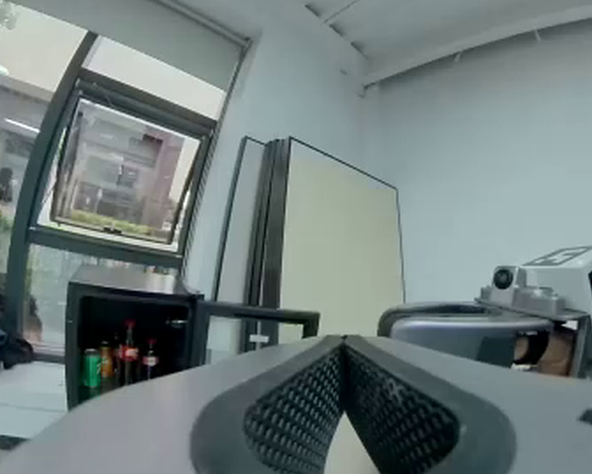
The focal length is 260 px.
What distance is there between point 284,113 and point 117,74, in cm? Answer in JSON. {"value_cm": 103.0}
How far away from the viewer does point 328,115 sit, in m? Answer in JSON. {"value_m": 1.775}
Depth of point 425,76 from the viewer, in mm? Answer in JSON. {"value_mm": 1575}
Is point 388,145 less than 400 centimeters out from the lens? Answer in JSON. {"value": true}
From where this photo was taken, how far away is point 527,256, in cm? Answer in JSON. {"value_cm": 101.1}
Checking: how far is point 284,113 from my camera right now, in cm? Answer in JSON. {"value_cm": 157.0}
